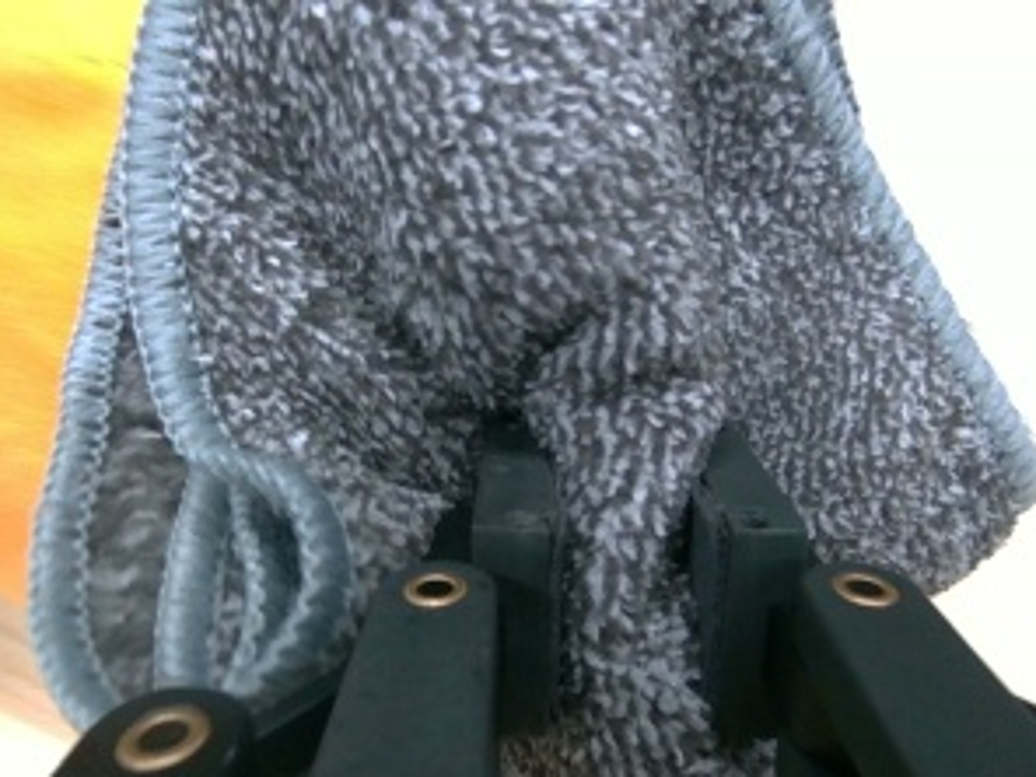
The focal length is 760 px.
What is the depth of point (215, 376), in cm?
8.4
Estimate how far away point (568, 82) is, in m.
0.084
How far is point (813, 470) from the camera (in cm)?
10.7
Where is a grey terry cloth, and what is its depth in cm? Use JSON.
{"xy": [474, 208], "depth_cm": 8.4}
